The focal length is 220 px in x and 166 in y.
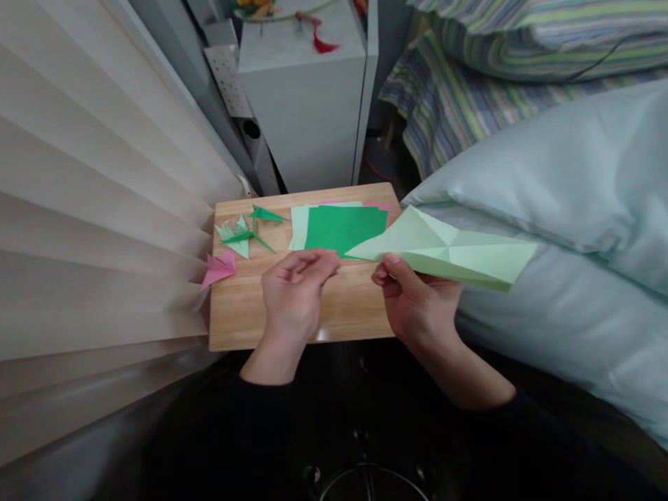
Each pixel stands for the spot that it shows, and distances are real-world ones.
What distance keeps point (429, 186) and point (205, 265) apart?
46.7 centimetres

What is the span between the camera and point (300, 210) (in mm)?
470

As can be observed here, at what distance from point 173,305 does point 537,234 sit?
0.56 m

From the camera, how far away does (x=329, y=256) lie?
0.696ft

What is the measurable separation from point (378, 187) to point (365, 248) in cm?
33.0

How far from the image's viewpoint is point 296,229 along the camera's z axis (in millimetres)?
453

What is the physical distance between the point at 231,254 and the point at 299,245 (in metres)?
0.14

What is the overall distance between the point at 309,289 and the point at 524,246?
231mm

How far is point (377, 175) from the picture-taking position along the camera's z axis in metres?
1.03

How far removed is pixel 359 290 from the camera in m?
0.40

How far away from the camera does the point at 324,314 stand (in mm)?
378

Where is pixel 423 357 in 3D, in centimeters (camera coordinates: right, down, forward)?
(8.4, 13.5, 21.6)

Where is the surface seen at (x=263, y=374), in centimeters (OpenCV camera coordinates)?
(-6.3, 14.7, 19.0)

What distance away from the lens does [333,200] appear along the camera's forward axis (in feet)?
1.58

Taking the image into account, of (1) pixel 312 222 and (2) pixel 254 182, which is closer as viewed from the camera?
(1) pixel 312 222

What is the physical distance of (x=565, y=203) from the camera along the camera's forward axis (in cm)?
29.1

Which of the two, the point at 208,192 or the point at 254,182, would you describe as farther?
the point at 254,182

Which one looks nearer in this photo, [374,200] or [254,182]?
[374,200]

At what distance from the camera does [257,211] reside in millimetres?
431

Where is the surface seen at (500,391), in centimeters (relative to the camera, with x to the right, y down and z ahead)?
(13.5, 15.3, 19.2)

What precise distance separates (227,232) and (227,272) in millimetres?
108
